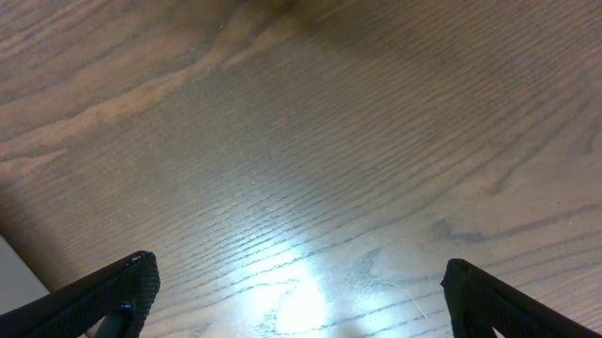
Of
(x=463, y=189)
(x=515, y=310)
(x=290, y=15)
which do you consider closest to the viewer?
(x=515, y=310)

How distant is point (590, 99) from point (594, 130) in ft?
0.08

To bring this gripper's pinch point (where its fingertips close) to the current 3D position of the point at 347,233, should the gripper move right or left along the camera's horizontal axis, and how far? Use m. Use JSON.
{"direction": "right", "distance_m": 0.040}

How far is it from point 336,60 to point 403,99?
0.06 m

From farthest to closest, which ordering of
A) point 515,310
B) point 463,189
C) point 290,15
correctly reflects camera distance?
1. point 463,189
2. point 290,15
3. point 515,310

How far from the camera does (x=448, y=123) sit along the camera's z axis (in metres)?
0.23

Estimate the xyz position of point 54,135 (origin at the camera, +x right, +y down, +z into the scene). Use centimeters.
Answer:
(-19.0, -2.5, 23.5)

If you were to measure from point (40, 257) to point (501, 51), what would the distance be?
1.314 feet

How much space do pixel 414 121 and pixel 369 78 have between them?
4.8cm

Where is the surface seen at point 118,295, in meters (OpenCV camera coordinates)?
(-0.046, 0.033, 0.077)

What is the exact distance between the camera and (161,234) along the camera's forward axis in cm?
24.9

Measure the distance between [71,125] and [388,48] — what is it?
0.811 ft

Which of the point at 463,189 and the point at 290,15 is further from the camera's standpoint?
the point at 463,189

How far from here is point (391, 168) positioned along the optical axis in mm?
238

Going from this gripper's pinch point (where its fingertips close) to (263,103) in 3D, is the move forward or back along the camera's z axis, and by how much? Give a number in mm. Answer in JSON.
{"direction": "forward", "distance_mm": 135}

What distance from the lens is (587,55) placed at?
221 millimetres

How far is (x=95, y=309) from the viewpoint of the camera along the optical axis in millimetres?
69

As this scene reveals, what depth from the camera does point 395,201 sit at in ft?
0.80

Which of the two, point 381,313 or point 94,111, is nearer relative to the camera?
point 94,111

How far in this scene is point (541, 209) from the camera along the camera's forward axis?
0.799ft

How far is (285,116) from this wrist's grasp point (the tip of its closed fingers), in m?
0.15

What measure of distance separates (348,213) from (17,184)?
10.48 inches

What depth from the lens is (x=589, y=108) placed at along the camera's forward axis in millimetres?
228

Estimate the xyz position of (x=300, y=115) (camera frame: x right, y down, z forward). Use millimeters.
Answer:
(2, -39, 231)

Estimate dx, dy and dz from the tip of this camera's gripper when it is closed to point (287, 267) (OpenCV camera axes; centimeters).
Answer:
(-0.9, 4.8, 15.9)

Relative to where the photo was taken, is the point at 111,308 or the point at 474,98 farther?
the point at 474,98

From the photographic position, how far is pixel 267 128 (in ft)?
0.76
